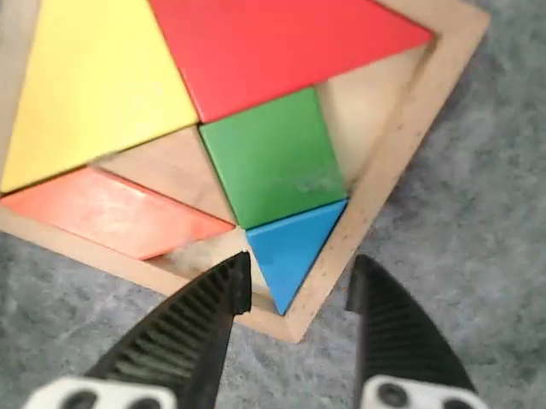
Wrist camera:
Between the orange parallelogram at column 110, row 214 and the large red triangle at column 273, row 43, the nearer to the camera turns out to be the large red triangle.
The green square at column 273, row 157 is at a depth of 0.121 m.
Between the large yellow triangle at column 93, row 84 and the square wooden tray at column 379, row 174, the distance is 0.090 m.
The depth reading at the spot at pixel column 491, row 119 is 0.125 m.
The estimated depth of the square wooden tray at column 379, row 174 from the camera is 0.124 m.
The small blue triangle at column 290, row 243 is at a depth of 0.132 m.
